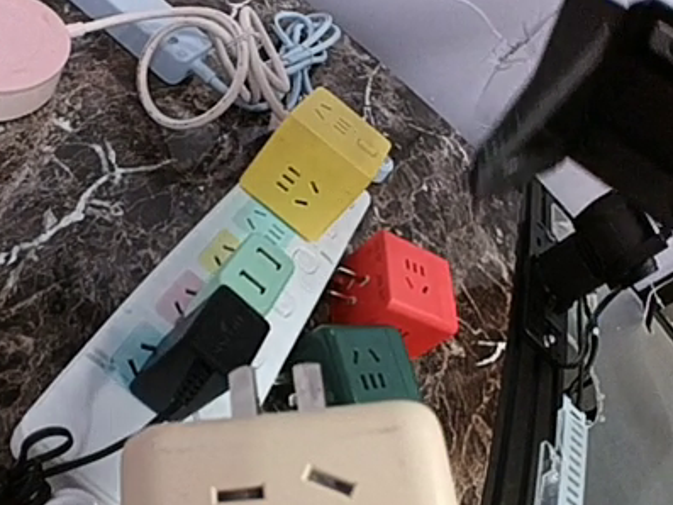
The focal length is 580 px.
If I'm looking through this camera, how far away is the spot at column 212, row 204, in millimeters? ~372 mm
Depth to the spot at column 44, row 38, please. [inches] ~12.4 in
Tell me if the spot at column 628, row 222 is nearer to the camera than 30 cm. no
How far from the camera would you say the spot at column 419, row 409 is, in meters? ~0.090 m
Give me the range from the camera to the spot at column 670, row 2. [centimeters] ~57.5 cm
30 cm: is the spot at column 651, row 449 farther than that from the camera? yes
